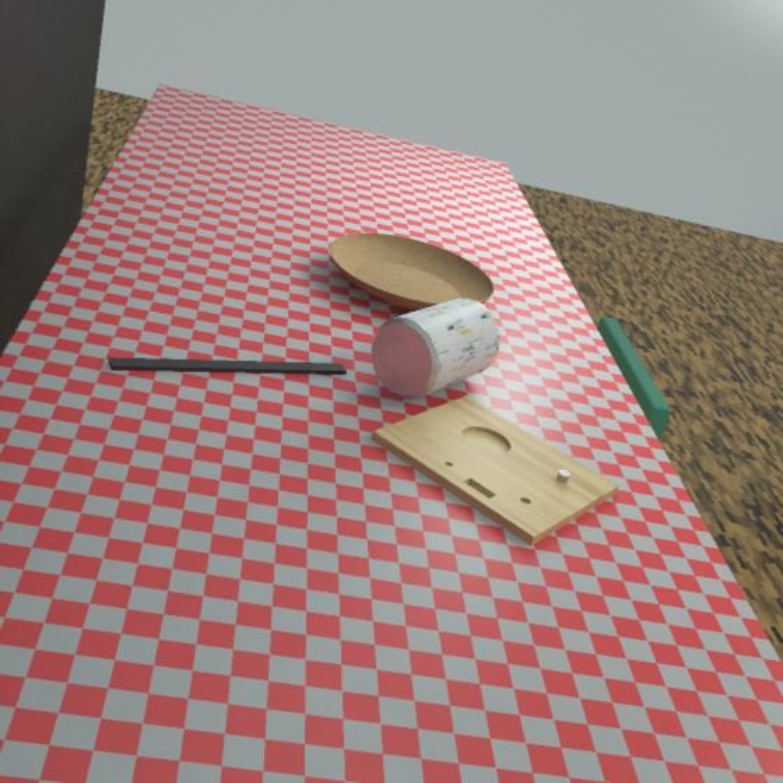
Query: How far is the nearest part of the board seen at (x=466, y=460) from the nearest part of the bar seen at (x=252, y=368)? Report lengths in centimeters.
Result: 8.8
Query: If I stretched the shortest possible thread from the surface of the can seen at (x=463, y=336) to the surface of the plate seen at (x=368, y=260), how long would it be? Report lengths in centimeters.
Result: 6.9
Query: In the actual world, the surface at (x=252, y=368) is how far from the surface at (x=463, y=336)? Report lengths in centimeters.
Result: 19.0
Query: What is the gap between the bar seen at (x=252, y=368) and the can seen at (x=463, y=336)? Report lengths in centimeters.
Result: 2.4
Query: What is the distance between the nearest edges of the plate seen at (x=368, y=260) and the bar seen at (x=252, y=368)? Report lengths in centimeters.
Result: 15.0
